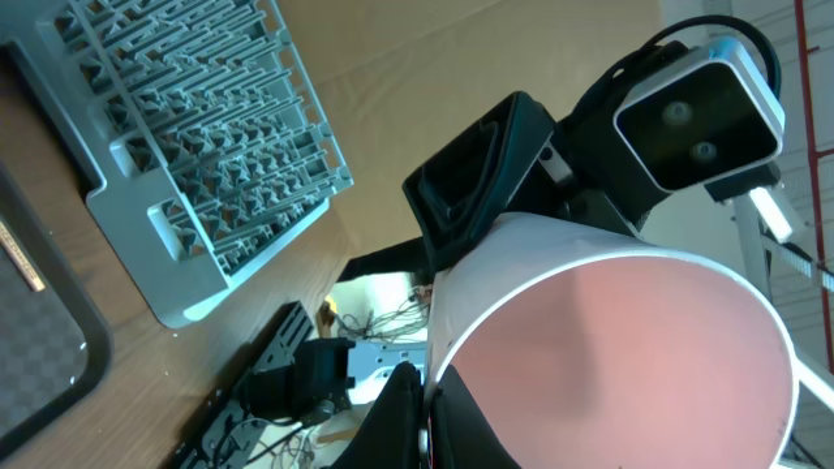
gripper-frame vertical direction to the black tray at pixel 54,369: down
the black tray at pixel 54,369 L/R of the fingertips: left
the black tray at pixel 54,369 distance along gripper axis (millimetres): 199
